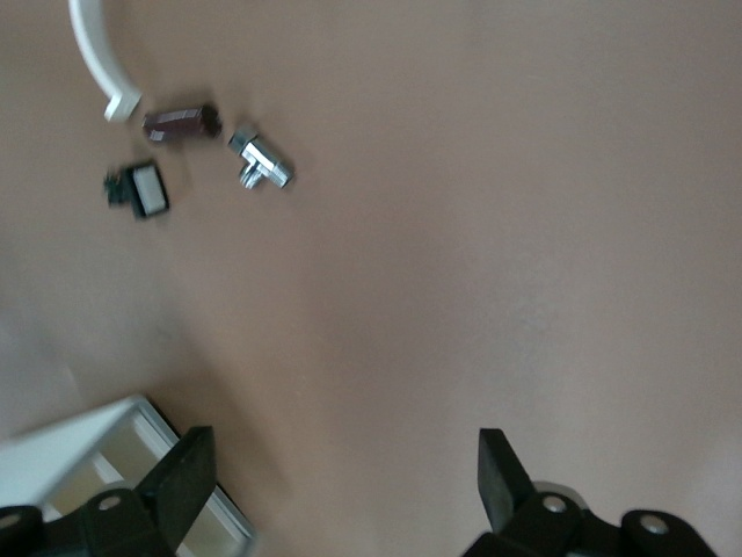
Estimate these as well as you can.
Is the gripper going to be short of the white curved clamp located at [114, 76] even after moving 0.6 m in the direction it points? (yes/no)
No.
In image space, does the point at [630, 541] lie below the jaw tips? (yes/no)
Yes.
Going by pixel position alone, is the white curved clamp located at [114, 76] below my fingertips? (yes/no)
No.
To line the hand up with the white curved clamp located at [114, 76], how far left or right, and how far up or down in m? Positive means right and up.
[-0.218, 0.223]
